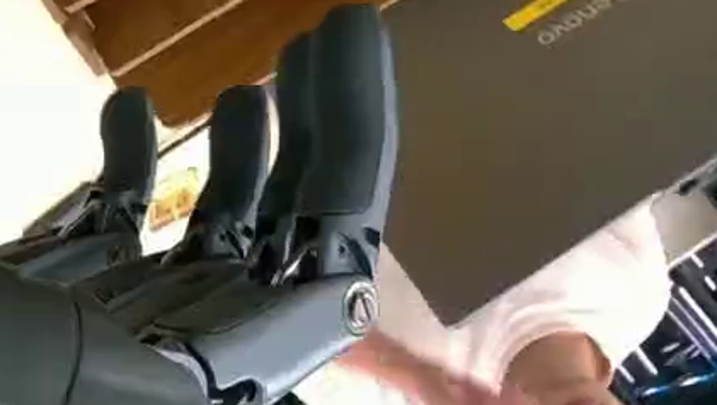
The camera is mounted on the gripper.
Input: 0.1 metres: is the surface at (166,68) farther than that from the camera?
Output: Yes.
Input: Checking: how far is the surface at (166,68) from the surface at (441,143)?
Output: About 0.185 metres.
Input: which one closer to camera, the surface at (516,38) or the surface at (542,228)?
Output: The surface at (542,228).
Input: Could you check if the surface at (649,75) is closer to the camera than 0.17 metres?
Output: No.
Input: how far the surface at (649,75) from the surface at (619,19)
Output: About 0.045 metres.
